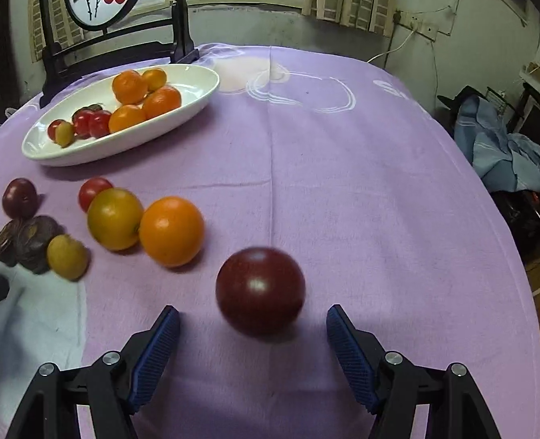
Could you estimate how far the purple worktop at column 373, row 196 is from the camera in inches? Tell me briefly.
The depth is 7.1 inches.
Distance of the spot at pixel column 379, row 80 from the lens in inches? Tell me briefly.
Its depth is about 15.2 inches.
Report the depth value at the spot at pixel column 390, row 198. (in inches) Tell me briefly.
About 7.1 inches from the camera.
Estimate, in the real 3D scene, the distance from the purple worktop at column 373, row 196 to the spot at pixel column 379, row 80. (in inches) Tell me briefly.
Around 13.9 inches, point to point.
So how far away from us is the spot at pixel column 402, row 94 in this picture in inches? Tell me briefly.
14.3 inches or so.
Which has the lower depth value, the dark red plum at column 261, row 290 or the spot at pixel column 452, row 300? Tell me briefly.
That would be the dark red plum at column 261, row 290.
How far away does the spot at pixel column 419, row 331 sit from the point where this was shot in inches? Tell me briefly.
It's roughly 4.5 inches from the lens.
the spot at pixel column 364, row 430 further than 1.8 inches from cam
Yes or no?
Yes
